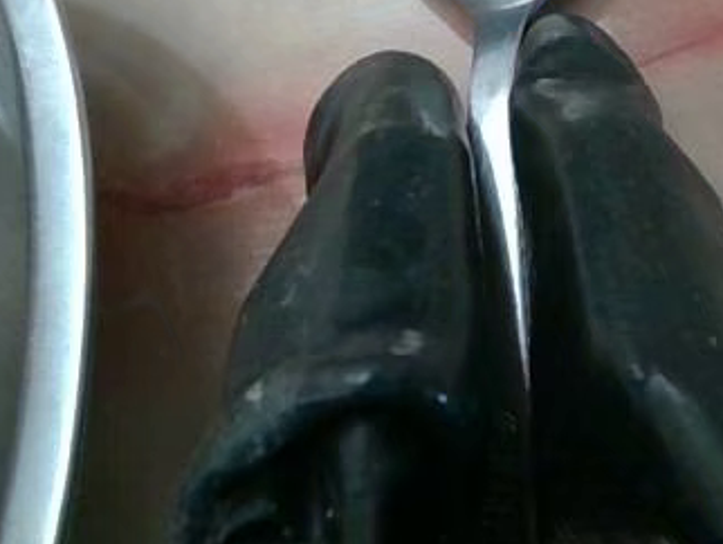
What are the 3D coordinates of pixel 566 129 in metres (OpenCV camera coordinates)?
(0.017, -0.012, 0.073)

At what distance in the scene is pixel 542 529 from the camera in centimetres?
7.2

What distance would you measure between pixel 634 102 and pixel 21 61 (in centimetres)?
5.2

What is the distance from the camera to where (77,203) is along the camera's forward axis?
0.072 metres

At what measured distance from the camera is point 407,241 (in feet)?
0.210

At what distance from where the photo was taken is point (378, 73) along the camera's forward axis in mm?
87

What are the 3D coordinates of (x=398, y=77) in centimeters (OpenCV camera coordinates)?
(0.3, -1.9, 8.5)

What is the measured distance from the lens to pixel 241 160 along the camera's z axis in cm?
10.9

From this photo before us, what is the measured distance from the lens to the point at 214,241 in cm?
10.9

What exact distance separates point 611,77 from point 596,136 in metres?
0.012

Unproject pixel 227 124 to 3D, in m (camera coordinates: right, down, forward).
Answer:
(-0.016, -0.018, 0.111)

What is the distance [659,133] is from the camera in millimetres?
72

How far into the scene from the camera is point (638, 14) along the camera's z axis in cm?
9.9

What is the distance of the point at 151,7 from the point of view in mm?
122
